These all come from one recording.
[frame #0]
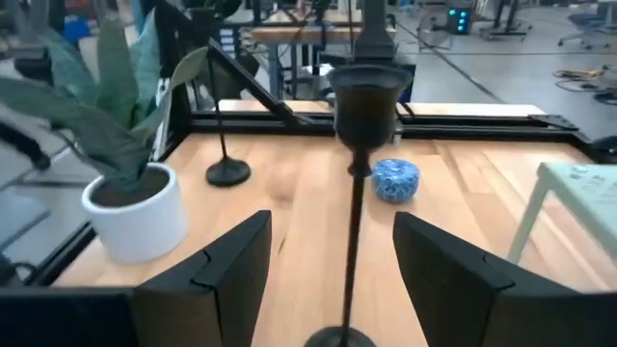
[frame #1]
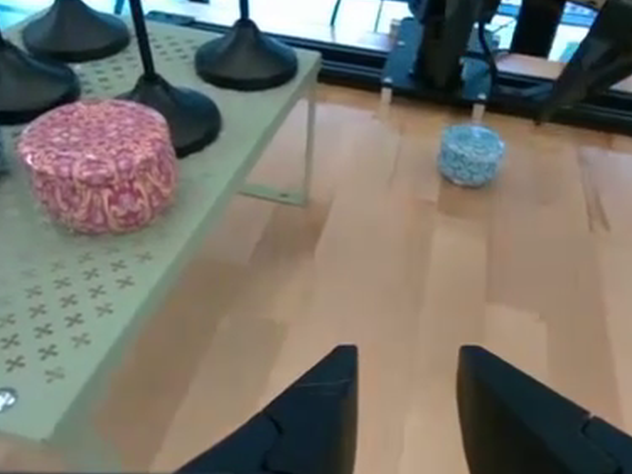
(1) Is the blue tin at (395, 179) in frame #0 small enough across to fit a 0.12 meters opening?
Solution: yes
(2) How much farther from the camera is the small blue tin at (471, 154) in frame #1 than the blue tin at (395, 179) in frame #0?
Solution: 0.098 meters
